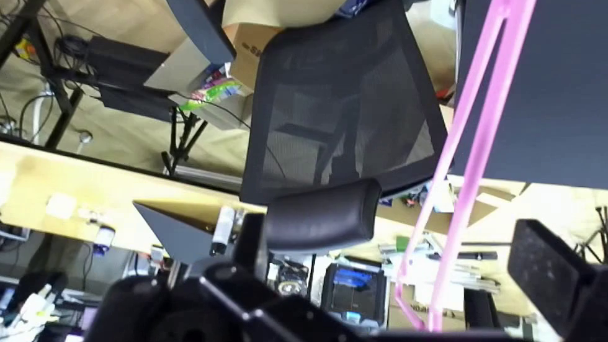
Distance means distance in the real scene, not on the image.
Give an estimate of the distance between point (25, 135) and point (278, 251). 2.07 m
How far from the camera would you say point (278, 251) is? 0.95 m
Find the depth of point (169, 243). 1.88 m
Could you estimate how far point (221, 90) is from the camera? 1.88 m
